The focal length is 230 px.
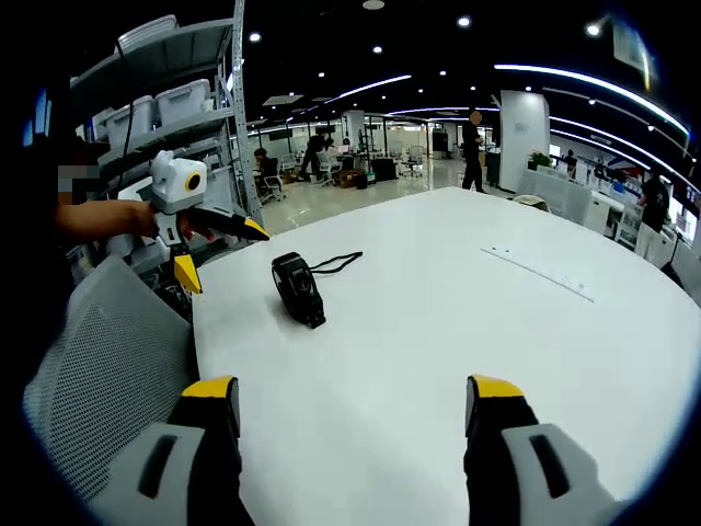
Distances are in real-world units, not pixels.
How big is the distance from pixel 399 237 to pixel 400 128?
6363 mm

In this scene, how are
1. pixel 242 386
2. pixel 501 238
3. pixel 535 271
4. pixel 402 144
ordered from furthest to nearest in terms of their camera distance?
pixel 402 144, pixel 501 238, pixel 535 271, pixel 242 386

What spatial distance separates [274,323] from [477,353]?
0.281 m

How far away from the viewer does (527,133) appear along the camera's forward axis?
3262mm

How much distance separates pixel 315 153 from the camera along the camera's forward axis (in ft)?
16.137

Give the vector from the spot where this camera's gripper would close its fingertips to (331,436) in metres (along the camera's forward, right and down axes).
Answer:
(0.053, -0.026, 0.095)

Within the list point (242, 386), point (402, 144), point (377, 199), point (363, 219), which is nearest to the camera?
point (242, 386)

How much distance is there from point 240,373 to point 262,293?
175 mm

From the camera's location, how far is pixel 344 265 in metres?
0.445

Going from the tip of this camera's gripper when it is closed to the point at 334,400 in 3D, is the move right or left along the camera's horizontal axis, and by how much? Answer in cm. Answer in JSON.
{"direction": "left", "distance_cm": 2.5}

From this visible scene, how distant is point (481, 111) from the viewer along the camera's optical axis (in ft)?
14.167

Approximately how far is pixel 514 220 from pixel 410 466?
29.52 inches

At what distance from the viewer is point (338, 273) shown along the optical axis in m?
0.429

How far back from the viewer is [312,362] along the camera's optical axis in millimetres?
261

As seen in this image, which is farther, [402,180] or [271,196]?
[402,180]

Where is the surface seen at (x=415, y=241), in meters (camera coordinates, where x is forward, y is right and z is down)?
(0.520, 0.141, -0.068)

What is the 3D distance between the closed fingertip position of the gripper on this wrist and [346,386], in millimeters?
122

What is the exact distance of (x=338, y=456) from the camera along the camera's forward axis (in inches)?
6.29

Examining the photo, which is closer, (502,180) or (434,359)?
(434,359)

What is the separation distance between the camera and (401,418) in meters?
0.189

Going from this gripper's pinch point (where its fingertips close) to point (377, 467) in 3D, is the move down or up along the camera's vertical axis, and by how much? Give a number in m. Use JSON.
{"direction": "down", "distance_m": 0.109}

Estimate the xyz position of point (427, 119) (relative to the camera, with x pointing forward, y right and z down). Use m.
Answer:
(5.314, 2.066, -4.267)

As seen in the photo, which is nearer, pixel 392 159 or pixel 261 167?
pixel 261 167

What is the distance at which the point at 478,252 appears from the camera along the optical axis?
454mm

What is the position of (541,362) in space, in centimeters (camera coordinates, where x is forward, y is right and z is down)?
(20.5, 23.6, 11.5)

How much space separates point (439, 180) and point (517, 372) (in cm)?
510.3

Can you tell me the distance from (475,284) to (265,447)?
383 millimetres
